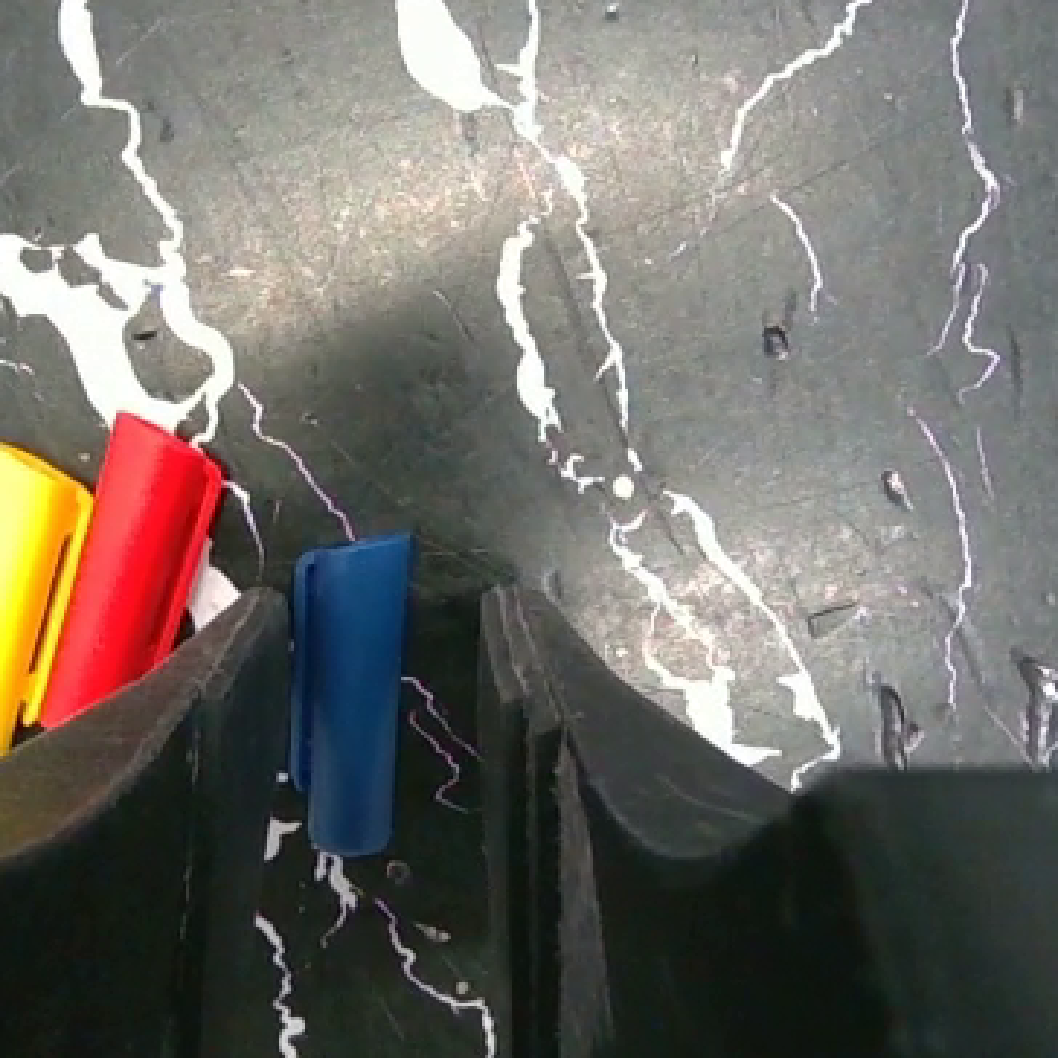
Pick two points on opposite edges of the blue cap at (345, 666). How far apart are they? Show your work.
True size ≈ 4.2 cm
Edge pixels: (332, 855), (355, 542)
Apparent size = sqrt((355 - 332)^2 + (855 - 542)^2) = 314 px
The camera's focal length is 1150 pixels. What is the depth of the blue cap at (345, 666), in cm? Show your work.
Distance = focal length * true size / apparent size = 1150 * 4.2 / 314 = 15.4 cm
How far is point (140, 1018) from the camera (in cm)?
6.2
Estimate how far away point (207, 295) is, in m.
0.148
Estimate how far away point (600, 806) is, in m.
0.076
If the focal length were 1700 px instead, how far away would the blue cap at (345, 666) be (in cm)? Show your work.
Distance = focal length * true size / apparent size = 1700 * 4.2 / 314 = 22.7 cm
